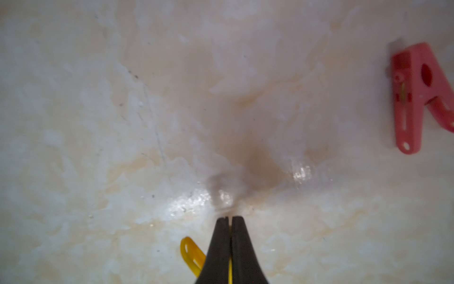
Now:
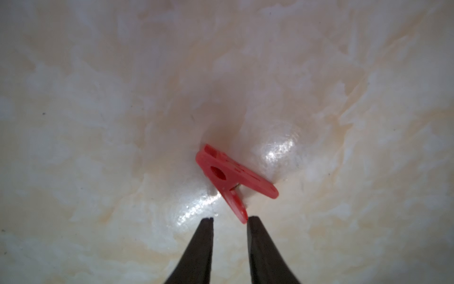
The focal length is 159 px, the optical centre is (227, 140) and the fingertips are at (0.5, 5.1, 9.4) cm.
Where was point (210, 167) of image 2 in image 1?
[422, 65]
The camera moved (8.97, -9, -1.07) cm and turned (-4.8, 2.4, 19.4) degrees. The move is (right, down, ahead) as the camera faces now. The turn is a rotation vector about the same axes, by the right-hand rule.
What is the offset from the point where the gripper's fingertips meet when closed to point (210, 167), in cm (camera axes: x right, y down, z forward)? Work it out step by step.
Same point in image 1: (422, 65)
Lens distortion: small
Without the rotation = (422, 65) rotated by (4.8, -2.4, -19.4) degrees = (379, -9)
Parallax in y = -9 - 167 = -176 px
Pixels from centre = -9 - 140 = -149 px
Depth = (focal length * move down - pixels from centre * move ahead) / parallax = (159 * (-9) - (-149) * (-1.07)) / (-176) = (-1431 - 159.43) / (-176) = -1590.43 / (-176) = 9.0 cm
Right of the camera = (x - centre x) * depth / focal length = (210 - 227) * 9.0 / 159 = -1.0 cm
Down from the camera = (y - centre y) * depth / focal length = (167 - 140) * 9.0 / 159 = 1.5 cm
From the fingertips = (right, down, depth) - fingertips = (-1.0, 1.5, 9.0) - (0.5, 5.1, 9.4) = (-1.5, -3.6, -0.4) cm
Would closing now pinch that exact spot? no
